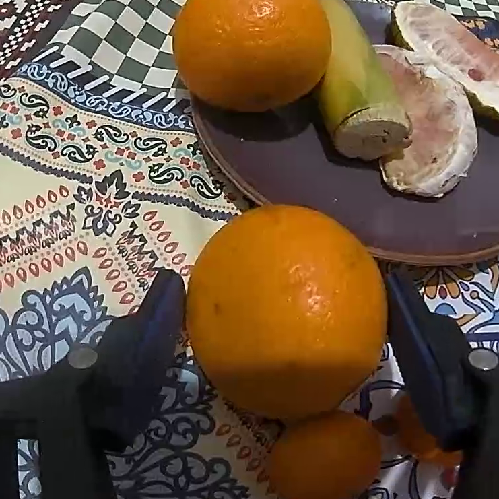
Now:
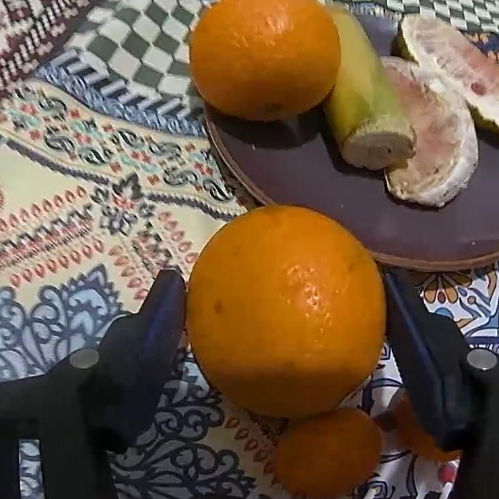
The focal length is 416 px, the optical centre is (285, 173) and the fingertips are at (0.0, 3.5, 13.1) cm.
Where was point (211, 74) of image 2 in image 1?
[198, 65]
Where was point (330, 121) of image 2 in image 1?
[322, 110]
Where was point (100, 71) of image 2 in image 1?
[83, 66]
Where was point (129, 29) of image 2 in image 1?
[113, 23]
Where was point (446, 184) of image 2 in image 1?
[444, 174]
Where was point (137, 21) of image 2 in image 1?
[122, 14]
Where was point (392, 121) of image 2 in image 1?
[386, 109]
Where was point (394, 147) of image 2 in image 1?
[389, 136]
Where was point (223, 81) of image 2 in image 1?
[211, 72]
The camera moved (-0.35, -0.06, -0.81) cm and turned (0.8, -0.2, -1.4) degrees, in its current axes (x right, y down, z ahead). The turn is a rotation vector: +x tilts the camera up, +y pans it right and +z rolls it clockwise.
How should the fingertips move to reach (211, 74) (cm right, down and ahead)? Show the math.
In image 1: (198, 65)
Lens distortion: too large to triangulate
Depth by eye: about 16.5 cm
Right of the camera: about -3.0 cm
Down from the camera: about -4.1 cm
Offset = (right, down, depth) - fingertips = (-3.0, -4.1, 16.5) - (0.0, 3.5, 13.1) = (-3.0, -7.6, 3.4) cm
If I closed now, would that point be between the fingertips? no
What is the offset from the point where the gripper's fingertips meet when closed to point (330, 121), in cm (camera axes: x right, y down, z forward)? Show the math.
In image 1: (322, 110)
Lens distortion: small
Without the rotation = (322, 110) rotated by (-0.8, 0.2, 1.4) degrees = (325, 117)
Parallax in x = 325 - 330 = -5 px, too small to triangulate
Depth by eye: about 18.9 cm
Right of the camera = (x - centre x) * depth / focal length = (330 - 285) * 18.9 / 416 = 2.0 cm
Down from the camera = (y - centre y) * depth / focal length = (121 - 173) * 18.9 / 416 = -2.4 cm
Offset = (right, down, depth) - fingertips = (2.0, -2.4, 18.9) - (0.0, 3.5, 13.1) = (2.0, -5.9, 5.8) cm
If I closed now, would that point be between the fingertips? no
